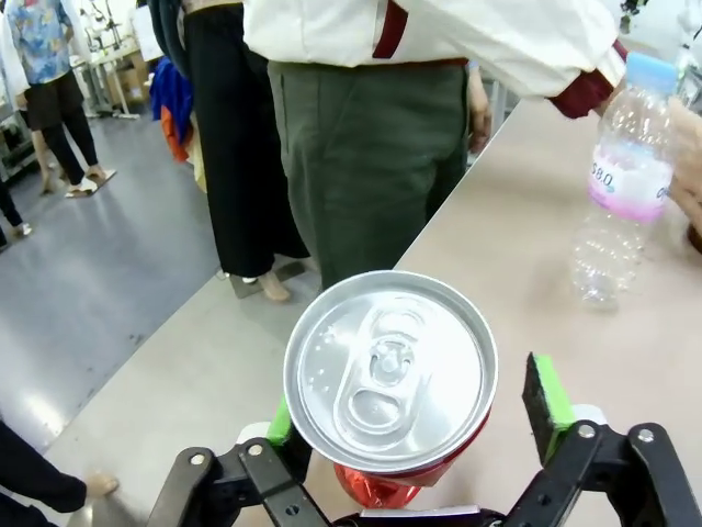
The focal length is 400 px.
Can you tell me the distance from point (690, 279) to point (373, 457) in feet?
1.09

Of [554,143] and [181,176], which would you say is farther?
[181,176]

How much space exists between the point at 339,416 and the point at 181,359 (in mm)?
1231

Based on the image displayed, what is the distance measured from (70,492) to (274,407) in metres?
0.63

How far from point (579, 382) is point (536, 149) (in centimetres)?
30.5

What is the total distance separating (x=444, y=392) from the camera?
3.61 inches

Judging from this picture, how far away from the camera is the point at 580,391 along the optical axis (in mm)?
202

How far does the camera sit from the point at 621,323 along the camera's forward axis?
0.23m

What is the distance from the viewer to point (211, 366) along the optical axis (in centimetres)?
114.6

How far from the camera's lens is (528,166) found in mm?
388

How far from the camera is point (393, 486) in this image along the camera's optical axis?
0.504ft

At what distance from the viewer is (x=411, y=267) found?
11.47 inches

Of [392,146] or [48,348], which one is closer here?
[392,146]

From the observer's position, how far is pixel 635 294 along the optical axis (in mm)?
249

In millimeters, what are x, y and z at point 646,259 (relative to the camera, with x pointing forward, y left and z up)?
(274, -253, 8)

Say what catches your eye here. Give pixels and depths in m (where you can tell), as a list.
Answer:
- tan table [516, 231]: 0.313 m
- clear plastic bottle [620, 181]
- red can [389, 372]: 0.095 m

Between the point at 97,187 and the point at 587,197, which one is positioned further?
the point at 97,187

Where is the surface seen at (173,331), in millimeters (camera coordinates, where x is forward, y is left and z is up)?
(1255, 604, -210)
